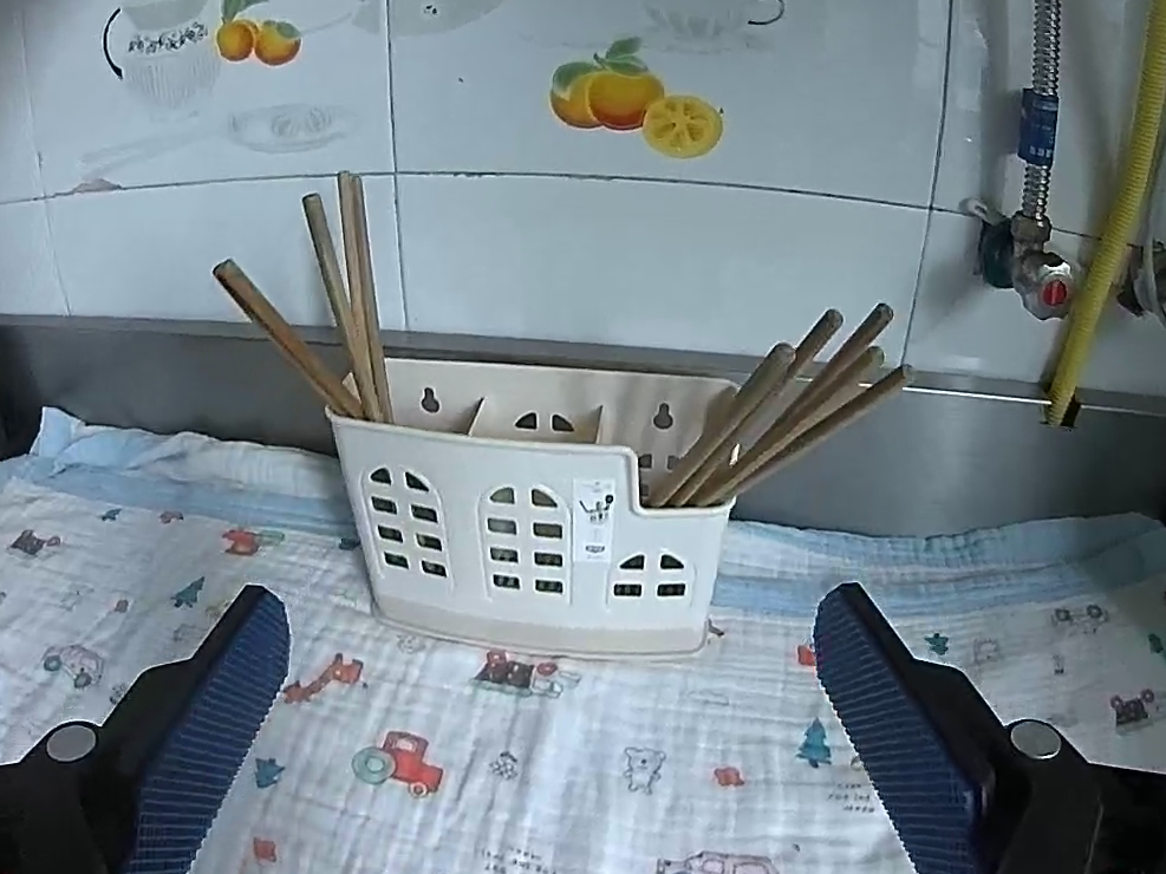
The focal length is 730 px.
Not the pixel distance, the real one: how far is the pale slotted holder at (x=505, y=523) from the wooden utensil at (x=229, y=273)? Reply in plain English.
It's about 6.7 in.

From this photo, how wide is the pale slotted holder? Reply in plain English.
Just about 7.3 in.

How far off is the pale slotted holder from whoever took this picture? Reply in plain English.
The pale slotted holder sits about 13.4 in away.

Along the viewing direction, how far away is the wooden utensil at (x=229, y=273)? Reply in plain English.
Maybe 10.6 in.

